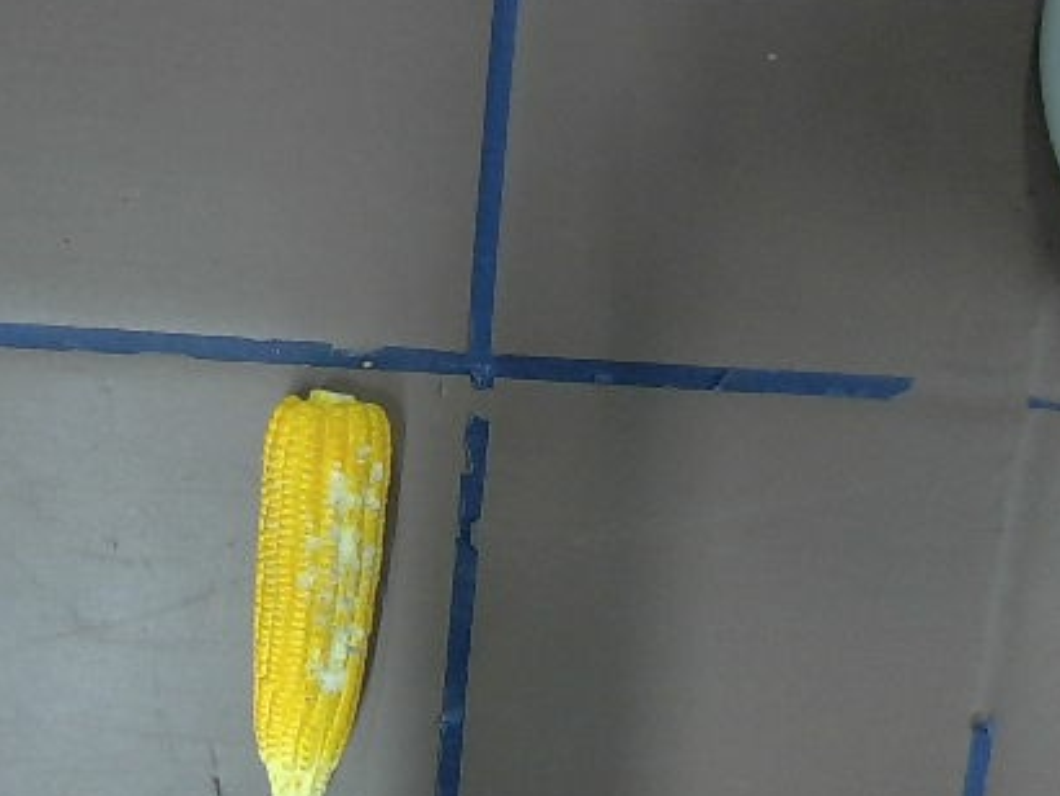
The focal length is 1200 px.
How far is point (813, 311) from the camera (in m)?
0.504
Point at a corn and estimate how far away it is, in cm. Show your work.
Position in the image: (327, 476)
Edges: (255, 604), (374, 613)
Apparent span = √((374 − 255)² + (613 − 604)²) = 119 px
Physical span ≈ 4.8 cm
Distance = focal length × physical span / apparent span = 1200 × 4.8 / 119 = 48.4 cm
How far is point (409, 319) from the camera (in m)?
0.501
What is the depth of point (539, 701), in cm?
53.2
